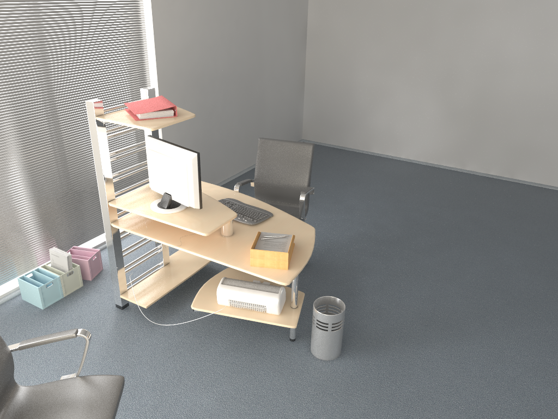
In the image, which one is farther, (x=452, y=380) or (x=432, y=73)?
(x=432, y=73)

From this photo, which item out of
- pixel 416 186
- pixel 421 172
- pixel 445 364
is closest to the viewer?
pixel 445 364

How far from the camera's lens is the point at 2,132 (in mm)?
3471

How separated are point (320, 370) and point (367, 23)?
4942mm

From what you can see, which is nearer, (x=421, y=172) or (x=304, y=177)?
(x=304, y=177)

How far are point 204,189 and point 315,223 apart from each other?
1.52 meters

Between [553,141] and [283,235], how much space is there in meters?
4.44

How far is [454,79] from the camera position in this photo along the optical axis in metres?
6.17

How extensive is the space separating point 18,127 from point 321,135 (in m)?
4.65

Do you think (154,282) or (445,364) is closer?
(445,364)

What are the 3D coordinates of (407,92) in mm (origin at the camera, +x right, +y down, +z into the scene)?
(1740, -1578, 6524)

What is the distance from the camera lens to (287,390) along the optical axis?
9.69 feet

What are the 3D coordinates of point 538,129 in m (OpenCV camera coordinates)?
(3.17, -0.97, 5.89)

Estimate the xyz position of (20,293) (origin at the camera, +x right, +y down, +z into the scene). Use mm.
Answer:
(-2027, 660, 3789)

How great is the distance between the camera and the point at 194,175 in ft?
9.77

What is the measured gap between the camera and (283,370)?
3107 mm

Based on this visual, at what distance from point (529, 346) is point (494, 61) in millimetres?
3819

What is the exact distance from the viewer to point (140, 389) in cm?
294

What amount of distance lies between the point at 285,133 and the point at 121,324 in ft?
14.0

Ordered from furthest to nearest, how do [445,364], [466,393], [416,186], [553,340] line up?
[416,186]
[553,340]
[445,364]
[466,393]

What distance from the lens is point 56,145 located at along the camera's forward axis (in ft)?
12.7

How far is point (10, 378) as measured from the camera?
2216 millimetres

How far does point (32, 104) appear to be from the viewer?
362 cm
